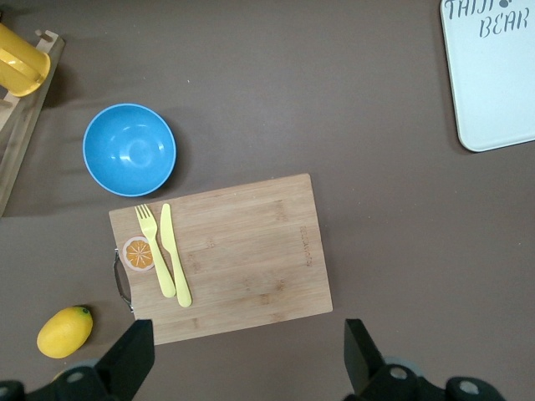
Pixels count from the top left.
Input: Compared with the jaws, is the orange at 136,252 on the left or the right?
A) right
B) left
Output: B
Input: How much approach distance remains between the fingertips and the orange at 136,252?
A) 12.9 centimetres
B) 21.4 centimetres
C) 35.5 centimetres
D) 59.0 centimetres
Output: C
Input: Need to know: does aligning with the wooden cutting board at 249,240 require a leftward move of the jaws?
A) Yes
B) No
Output: A
Input: How far forward is the wooden cutting board at 249,240, measured from the fingertips along where the gripper points?
A) 78.8 centimetres
B) 36.5 centimetres
Output: B
